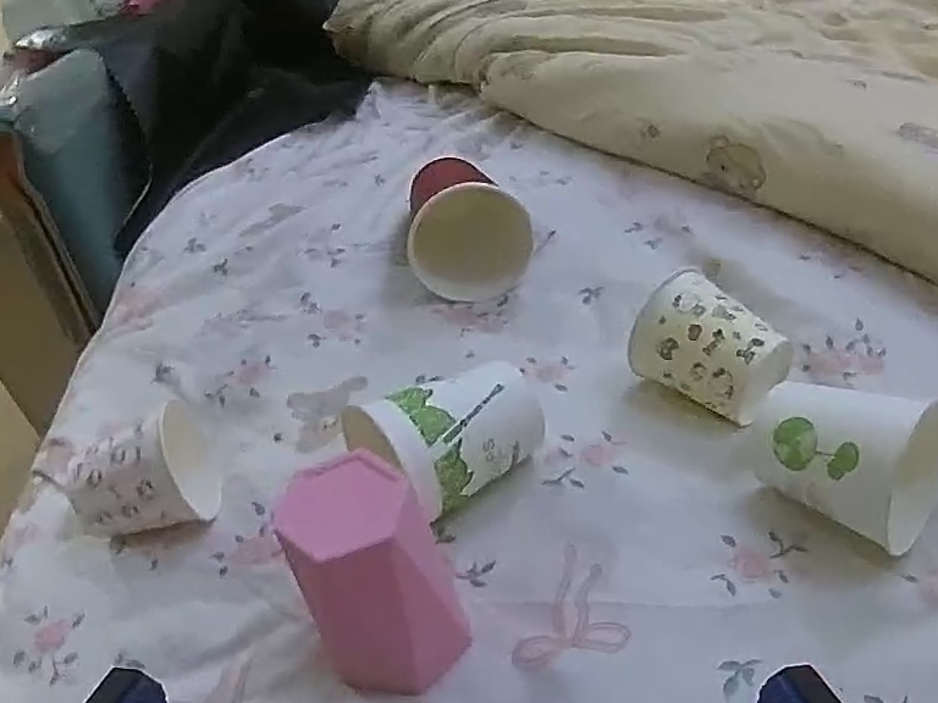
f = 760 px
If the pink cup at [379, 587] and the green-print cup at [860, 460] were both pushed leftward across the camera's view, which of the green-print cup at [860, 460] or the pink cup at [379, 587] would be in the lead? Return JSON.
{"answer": "the pink cup"}
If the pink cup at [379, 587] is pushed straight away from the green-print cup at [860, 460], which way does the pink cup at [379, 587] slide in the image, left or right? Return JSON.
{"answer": "left"}
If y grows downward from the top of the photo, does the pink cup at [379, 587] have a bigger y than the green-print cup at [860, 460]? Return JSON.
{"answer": "yes"}
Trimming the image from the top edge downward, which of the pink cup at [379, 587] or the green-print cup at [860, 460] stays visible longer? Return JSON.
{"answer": "the pink cup"}
